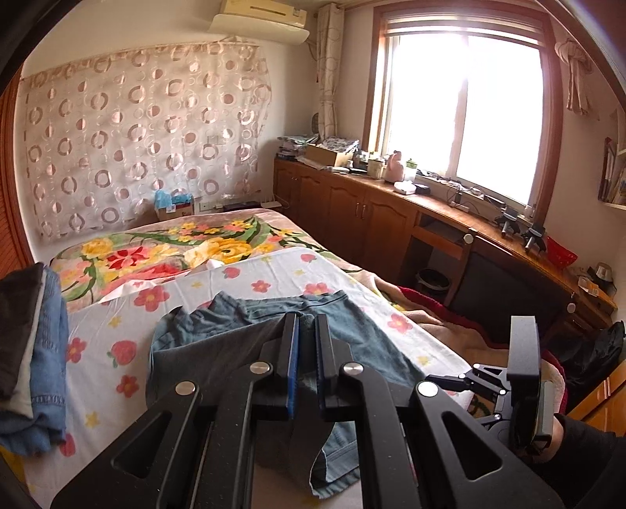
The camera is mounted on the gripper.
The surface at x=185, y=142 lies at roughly 161 centimeters from the camera.
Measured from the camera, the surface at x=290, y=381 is 7 centimeters away.
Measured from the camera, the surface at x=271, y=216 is 148 centimeters away.
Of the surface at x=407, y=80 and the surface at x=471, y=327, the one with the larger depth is the surface at x=407, y=80.
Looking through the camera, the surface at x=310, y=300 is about 41 centimeters away.
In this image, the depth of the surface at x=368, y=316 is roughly 38 centimeters.
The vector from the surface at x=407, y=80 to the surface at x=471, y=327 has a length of 181 centimeters.
